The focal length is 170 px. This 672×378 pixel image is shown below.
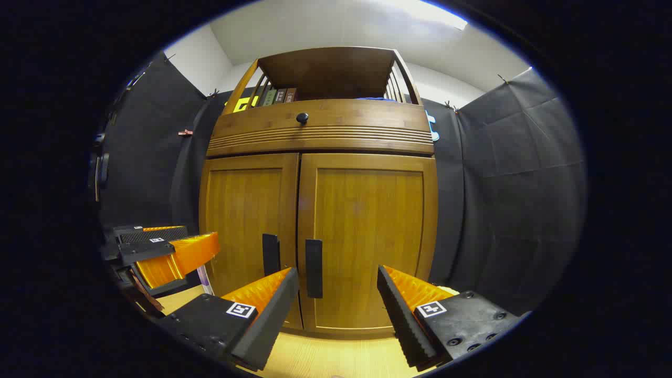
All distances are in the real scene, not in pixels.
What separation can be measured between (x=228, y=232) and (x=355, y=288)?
0.31m

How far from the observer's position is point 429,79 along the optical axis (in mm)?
1267

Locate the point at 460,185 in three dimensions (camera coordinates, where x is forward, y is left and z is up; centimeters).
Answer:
(90.4, -81.6, 6.1)

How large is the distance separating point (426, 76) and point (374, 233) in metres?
2.08

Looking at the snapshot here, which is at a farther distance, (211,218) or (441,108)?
(441,108)

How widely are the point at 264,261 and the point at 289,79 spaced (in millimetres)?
876

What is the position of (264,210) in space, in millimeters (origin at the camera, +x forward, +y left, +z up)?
(316, 147, -40)

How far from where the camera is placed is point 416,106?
331 mm

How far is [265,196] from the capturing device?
0.32 m

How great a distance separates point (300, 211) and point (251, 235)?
127 millimetres

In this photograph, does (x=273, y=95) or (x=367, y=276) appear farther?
(x=273, y=95)

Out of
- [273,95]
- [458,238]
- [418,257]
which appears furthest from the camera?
[458,238]

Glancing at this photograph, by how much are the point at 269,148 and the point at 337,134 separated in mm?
149

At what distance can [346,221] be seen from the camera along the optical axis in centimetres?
30.2

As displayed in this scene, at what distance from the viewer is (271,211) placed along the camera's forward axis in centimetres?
31.5

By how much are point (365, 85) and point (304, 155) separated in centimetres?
66.9

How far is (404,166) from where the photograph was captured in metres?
0.30

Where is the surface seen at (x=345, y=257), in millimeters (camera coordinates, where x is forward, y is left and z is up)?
(296, -15, -138)

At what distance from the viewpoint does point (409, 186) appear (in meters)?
0.30

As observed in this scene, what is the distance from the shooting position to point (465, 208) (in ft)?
2.85

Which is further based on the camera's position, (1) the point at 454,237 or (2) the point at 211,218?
(1) the point at 454,237

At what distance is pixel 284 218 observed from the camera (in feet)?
1.03

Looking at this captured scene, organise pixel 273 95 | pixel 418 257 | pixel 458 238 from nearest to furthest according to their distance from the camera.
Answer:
pixel 418 257, pixel 273 95, pixel 458 238
